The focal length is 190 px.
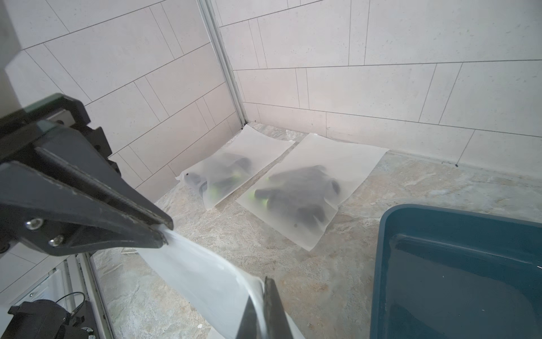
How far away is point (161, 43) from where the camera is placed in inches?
23.60

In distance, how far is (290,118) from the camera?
71.4 centimetres

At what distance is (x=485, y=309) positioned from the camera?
0.883 ft

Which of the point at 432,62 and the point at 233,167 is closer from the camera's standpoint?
the point at 432,62

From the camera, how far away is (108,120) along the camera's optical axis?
56.5 cm

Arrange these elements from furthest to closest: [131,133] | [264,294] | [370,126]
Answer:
[131,133] > [370,126] > [264,294]

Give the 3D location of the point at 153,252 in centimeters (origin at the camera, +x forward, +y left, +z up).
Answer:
(13.1, 7.5, -4.7)

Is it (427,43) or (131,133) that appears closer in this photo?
(427,43)

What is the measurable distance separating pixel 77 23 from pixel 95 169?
2.002 ft

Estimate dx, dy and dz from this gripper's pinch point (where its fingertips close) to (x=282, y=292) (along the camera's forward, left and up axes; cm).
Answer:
(26.1, -3.7, -14.7)

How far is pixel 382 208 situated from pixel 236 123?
26.72 inches

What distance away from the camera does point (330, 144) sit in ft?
1.912

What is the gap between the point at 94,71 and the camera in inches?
20.20

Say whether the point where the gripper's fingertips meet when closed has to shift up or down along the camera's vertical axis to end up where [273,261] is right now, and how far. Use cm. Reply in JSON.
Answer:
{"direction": "down", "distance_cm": 11.0}

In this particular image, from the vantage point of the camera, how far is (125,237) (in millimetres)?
118

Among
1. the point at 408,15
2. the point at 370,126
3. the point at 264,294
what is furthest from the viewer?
the point at 370,126

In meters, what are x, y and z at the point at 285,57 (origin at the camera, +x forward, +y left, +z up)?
(0.582, -0.071, 0.349)

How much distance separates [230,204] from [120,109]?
0.433 metres

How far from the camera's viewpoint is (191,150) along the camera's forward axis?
0.773 meters

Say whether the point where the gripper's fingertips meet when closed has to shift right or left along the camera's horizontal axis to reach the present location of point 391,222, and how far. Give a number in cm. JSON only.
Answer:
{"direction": "right", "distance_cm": 23.0}

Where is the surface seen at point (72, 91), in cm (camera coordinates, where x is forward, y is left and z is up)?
(49.7, 49.5, 21.5)

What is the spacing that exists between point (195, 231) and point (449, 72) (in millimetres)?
649

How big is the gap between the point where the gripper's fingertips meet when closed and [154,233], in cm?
7.4

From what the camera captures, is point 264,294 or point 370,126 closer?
point 264,294

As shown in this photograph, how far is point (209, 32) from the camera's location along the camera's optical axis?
685 millimetres

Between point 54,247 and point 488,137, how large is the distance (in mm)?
654

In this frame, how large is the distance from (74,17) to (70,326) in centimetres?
64.3
